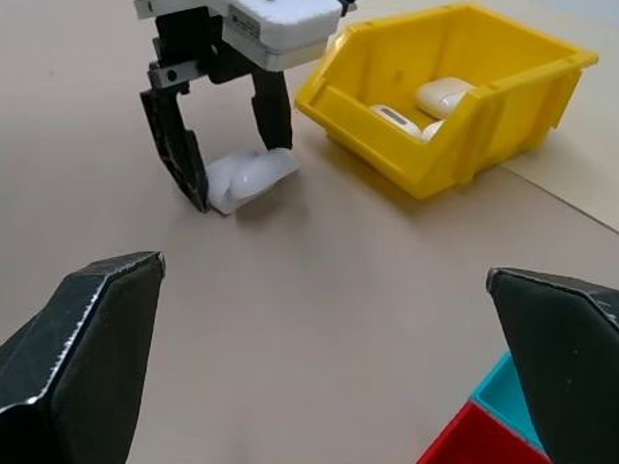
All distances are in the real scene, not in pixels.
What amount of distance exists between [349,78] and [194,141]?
5.38 inches

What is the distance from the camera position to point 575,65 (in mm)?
360

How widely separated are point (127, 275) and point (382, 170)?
0.886 feet

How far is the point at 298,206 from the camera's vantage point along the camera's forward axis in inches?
13.24

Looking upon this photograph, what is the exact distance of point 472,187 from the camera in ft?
1.20

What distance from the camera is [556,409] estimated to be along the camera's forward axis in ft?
0.27

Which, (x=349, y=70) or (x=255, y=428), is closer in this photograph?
(x=255, y=428)

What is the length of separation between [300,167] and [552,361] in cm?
29.7

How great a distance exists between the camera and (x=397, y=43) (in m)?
0.41

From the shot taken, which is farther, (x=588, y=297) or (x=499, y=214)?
(x=499, y=214)

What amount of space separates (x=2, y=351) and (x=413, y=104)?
16.34 inches

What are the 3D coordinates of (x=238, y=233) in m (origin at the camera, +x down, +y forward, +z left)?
(0.001, 0.311, 0.042)

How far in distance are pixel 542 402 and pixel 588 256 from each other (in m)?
0.27

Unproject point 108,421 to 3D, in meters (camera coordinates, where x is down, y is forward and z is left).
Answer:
(0.026, 0.070, 0.027)

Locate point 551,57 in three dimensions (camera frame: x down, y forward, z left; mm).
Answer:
(-124, 380, -171)

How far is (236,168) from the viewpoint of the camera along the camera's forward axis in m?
0.32

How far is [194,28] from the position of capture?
10.91 inches

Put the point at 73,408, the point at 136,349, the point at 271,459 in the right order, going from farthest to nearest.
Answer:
1. the point at 271,459
2. the point at 136,349
3. the point at 73,408

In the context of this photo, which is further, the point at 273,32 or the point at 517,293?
the point at 273,32

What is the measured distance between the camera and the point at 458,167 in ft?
1.15

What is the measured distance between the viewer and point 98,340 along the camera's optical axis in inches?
2.62

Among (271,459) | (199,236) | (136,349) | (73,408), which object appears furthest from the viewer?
(199,236)

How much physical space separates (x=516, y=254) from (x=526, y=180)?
0.09 meters
